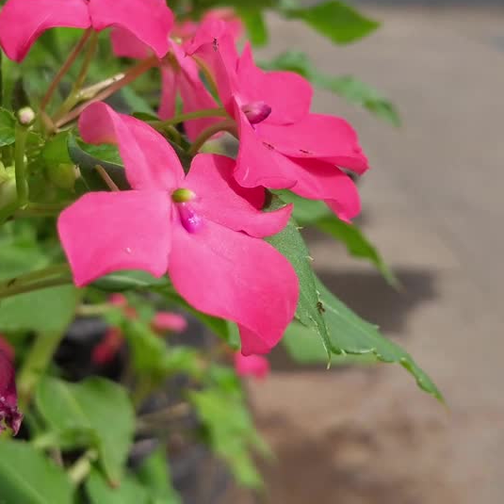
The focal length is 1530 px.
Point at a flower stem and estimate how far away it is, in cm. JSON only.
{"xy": [24, 284], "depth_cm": 26.2}
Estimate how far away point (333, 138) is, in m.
0.23
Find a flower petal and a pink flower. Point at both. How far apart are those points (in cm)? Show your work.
Flower petal: at (235, 282), depth: about 20.2 cm
Pink flower: at (182, 232), depth: about 20.5 cm
Offset in the image plane: about 1.0 cm
Depth offset = 20.5 - 20.2 = 0.3 cm
Straight-line distance = sqrt(offset in the image plane^2 + depth offset^2) = sqrt(1.0^2 + 0.3^2) = 1.0 cm
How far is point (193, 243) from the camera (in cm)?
20.4
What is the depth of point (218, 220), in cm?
20.9
